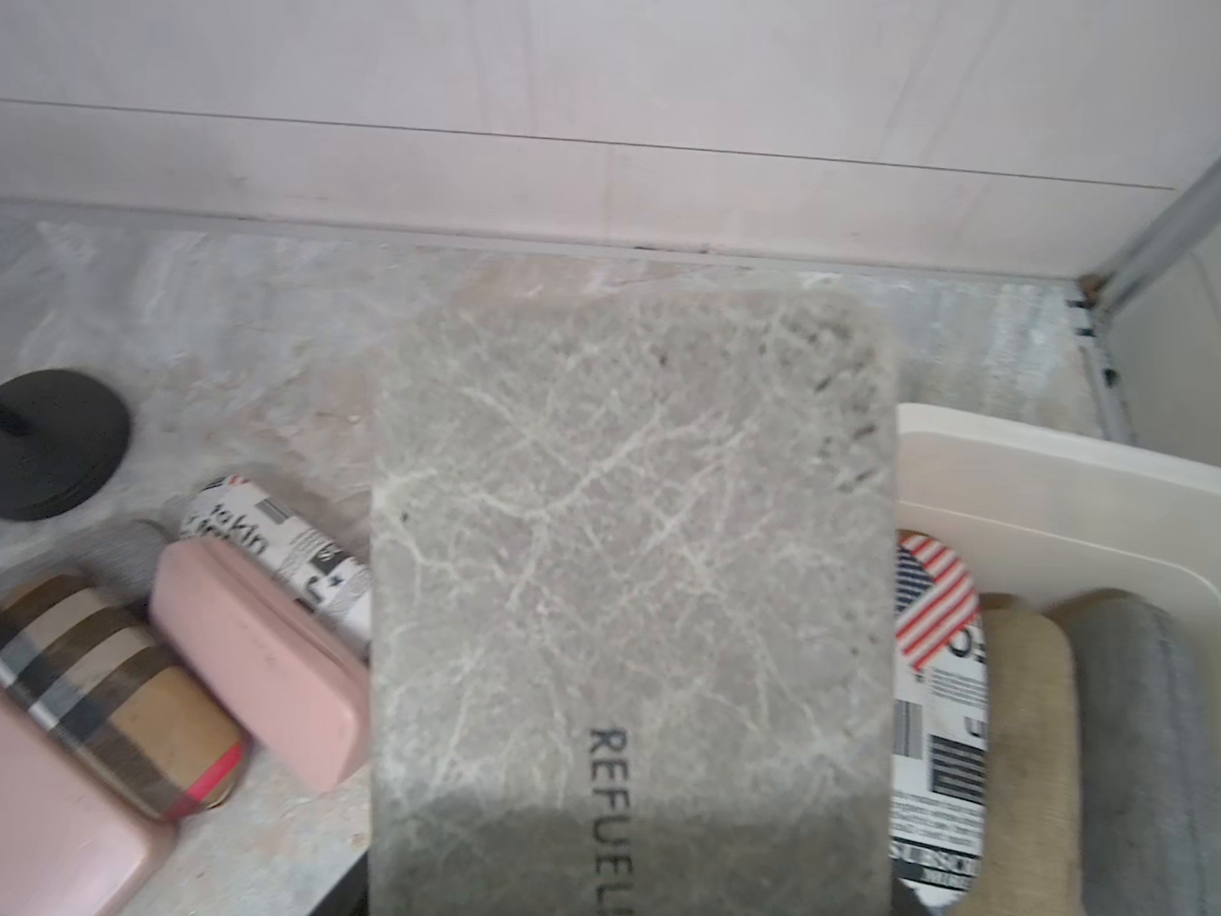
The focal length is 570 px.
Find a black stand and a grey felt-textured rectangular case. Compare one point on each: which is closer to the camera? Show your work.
Black stand: pixel (37, 448), depth ≈ 42.3 cm
Grey felt-textured rectangular case: pixel (633, 490), depth ≈ 6.6 cm
Depths: 6.6 < 42.3
Closer to the camera: grey felt-textured rectangular case
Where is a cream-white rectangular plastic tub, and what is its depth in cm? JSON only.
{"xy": [1064, 515], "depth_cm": 26.9}
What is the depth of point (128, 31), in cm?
38.9
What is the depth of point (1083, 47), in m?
0.379
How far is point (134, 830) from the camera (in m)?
0.315
